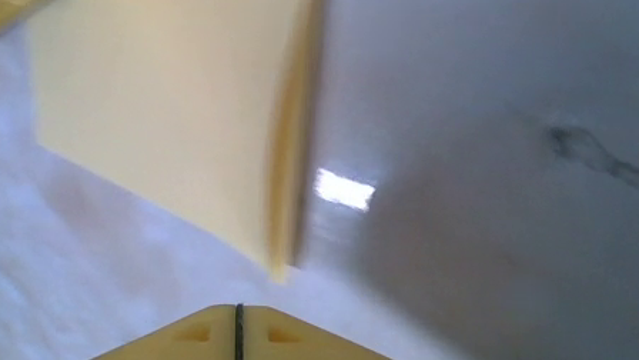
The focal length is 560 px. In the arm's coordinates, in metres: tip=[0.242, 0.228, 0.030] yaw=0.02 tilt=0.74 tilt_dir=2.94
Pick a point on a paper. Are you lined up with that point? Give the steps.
Paper: at (196, 60)
Going straight down, the gripper lands at: (316, 280)
Offset right in the image ~ -0.030 m
Offset up in the image ~ 0.040 m
Image right, in the arm's axes = (cos(yaw), sin(yaw)) = (cos(0.02), sin(0.02)) = (1.000, 0.020)
Image up, in the arm's axes = (-sin(yaw), cos(yaw)) = (-0.020, 1.000)
Move = offset right * image right + offset up * image up = -0.030 * (1.000, 0.020) + 0.040 * (-0.020, 1.000) = (-0.031, 0.039) m
Goal = tip + move = (0.242, 0.228) + (-0.031, 0.039) = (0.211, 0.267) m
Length of the move = sqrt((-0.031)**2 + 0.039**2) = 0.050 m
Lined up (within 0.02 m)? 0.050 >= 0.02, so no
